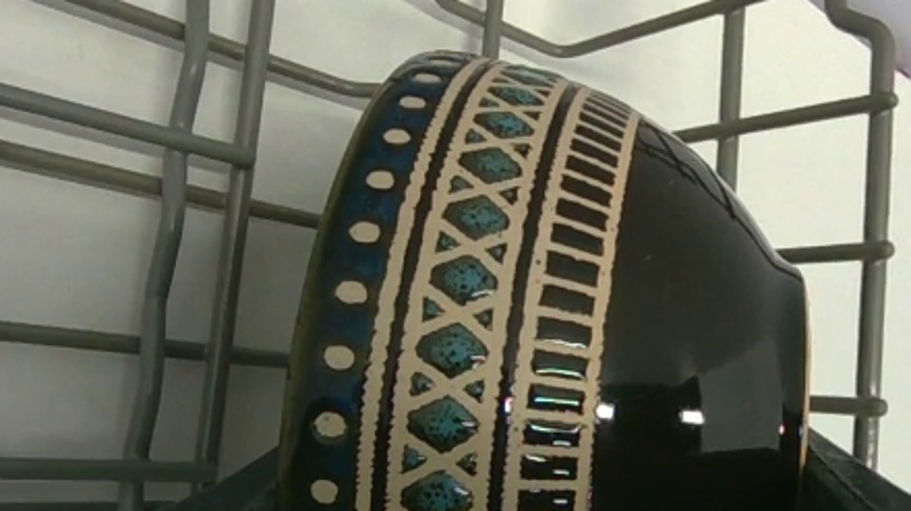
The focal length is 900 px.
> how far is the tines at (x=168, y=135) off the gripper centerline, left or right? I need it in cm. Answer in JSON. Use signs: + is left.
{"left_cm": 6.9}
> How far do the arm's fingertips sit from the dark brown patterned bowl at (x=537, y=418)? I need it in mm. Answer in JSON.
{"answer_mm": 53}
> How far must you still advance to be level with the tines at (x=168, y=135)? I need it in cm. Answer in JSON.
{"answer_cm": 4.3}
